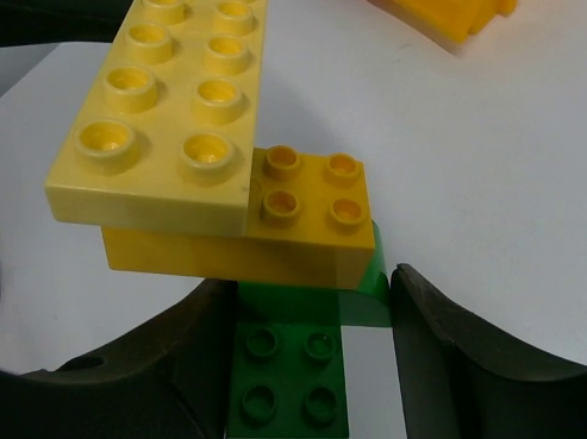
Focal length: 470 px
Tell me which of the pale yellow plate @ (161,115) and the green brick @ (286,380) is more distant from the lens. -> The green brick.
Tell me if the yellow brick @ (304,194) is beyond 20 centimetres from the camera. -> Nope.
The point at (511,328) nearer to the lens than the point at (414,160)? -> Yep.
Camera-to-point at (39,23) range (cm)? A rough figure will do. Say it as you would aloud. -> Eleven centimetres.
what is distance of the point at (257,41) to the camera
In cm, please. A rough figure will do. Say it as you would aloud. -> Eleven centimetres.
What's the depth to the point at (29,323) (cm)? A rough figure will do. Say it as you would aloud. -> Forty-four centimetres.
The point at (13,139) is how far from the camera (cm)? A rough figure will do. Say it as you would aloud. -> Fifty-five centimetres.
